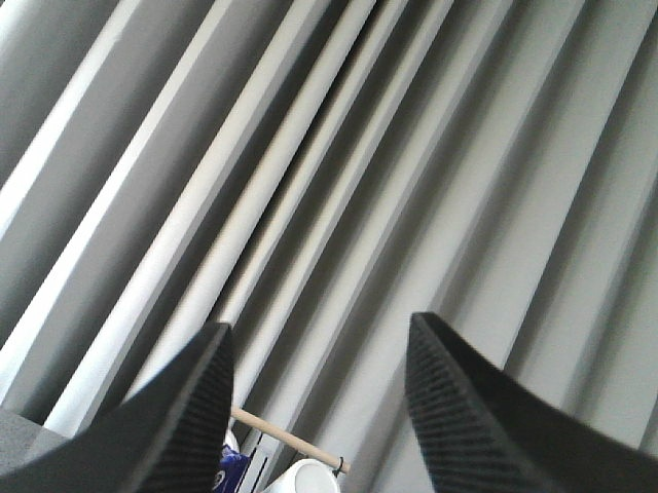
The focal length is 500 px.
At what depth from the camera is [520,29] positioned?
39.75 inches

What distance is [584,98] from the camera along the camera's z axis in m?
0.989

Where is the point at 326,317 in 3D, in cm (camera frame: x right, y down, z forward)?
(-0.5, 16.0, 85.7)

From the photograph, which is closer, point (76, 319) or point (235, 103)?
point (76, 319)

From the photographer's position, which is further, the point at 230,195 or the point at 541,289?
the point at 541,289

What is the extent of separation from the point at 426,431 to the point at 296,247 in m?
0.765

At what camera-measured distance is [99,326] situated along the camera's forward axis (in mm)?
819

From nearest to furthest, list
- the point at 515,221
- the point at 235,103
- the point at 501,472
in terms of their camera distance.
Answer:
the point at 501,472 → the point at 235,103 → the point at 515,221

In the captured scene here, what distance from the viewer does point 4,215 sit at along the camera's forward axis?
2.488 feet

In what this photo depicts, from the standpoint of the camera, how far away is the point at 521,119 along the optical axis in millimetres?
947

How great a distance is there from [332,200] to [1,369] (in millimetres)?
562

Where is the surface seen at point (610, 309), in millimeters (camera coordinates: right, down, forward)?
(534, 163, 966)

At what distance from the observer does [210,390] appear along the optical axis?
0.321 feet

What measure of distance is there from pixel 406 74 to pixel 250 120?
0.984ft

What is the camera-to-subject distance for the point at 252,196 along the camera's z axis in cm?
84.4

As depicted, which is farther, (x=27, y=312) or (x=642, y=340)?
(x=642, y=340)

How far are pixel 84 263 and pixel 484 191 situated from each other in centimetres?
68.0

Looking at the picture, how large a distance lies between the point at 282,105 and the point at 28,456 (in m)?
0.646

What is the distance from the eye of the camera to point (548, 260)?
3.006 feet

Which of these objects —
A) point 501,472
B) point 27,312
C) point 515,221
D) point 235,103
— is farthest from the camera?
point 515,221

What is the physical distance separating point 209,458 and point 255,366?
2.451ft

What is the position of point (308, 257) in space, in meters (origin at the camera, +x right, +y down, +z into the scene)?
(-0.034, 0.057, 0.853)

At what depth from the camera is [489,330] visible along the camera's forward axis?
904 mm
